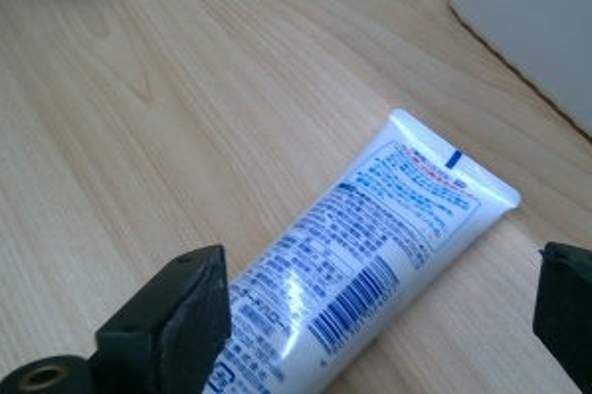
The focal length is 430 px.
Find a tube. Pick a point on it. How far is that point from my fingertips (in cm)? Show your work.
Where the fingertips would meet: at (379, 262), depth: about 11.2 cm
Tube: at (343, 276), depth: about 12.7 cm
Ahead = object depth - fingertip depth = 12.7 - 11.2 = 1.5 cm
Right of the fingertips: about -0.9 cm
Down from the fingertips: about 0.5 cm
Total distance = sqrt(ahead^2 + right^2 + down^2) = sqrt(1.5^2 + (-0.9)^2 + 0.5^2) = 1.8 cm
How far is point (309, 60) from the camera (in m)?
0.201
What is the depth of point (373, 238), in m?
0.135
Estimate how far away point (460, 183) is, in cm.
16.3
